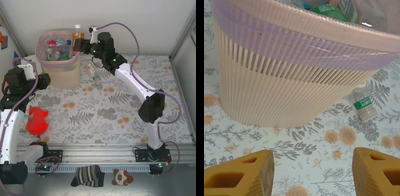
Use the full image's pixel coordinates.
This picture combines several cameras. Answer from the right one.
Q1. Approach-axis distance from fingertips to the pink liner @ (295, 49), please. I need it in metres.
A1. 0.110

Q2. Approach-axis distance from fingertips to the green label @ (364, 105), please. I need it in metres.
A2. 0.338

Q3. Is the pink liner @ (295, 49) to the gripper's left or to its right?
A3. left

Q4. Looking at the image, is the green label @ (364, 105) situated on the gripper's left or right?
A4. right

